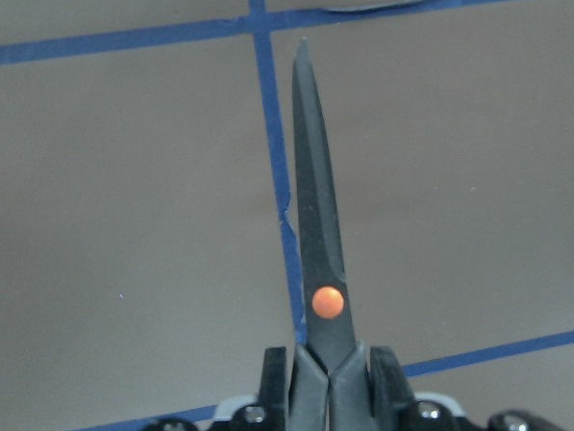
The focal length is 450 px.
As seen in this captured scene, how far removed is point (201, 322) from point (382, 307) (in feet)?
0.44

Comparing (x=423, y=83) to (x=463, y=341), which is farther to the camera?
(x=463, y=341)

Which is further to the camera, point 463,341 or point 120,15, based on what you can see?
point 463,341

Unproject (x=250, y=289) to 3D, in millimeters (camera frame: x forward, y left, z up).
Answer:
(320, 26, -53)

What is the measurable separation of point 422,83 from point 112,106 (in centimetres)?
20.1

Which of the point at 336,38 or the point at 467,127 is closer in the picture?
the point at 336,38

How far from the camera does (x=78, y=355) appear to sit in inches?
12.54

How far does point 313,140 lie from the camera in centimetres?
15.4

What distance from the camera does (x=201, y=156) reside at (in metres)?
0.29

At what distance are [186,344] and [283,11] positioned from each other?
0.23 m

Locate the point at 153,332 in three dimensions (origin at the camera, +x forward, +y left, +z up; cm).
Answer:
(31.7, 9.4, -8.3)

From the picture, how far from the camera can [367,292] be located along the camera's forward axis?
0.33m

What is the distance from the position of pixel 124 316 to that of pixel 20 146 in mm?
130

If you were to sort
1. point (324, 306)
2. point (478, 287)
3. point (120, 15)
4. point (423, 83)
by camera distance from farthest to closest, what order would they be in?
1. point (478, 287)
2. point (423, 83)
3. point (120, 15)
4. point (324, 306)

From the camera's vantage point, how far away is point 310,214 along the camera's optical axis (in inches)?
5.99

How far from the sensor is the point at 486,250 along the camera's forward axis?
32.9cm

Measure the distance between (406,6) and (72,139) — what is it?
0.748ft

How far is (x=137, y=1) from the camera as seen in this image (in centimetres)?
26.9

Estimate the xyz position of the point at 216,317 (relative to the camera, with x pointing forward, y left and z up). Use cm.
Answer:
(32.1, 5.0, -7.4)

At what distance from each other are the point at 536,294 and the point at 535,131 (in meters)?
0.12

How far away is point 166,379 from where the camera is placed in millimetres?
327

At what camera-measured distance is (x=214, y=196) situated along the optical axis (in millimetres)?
303

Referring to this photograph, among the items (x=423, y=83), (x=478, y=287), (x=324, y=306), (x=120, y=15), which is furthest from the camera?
(x=478, y=287)
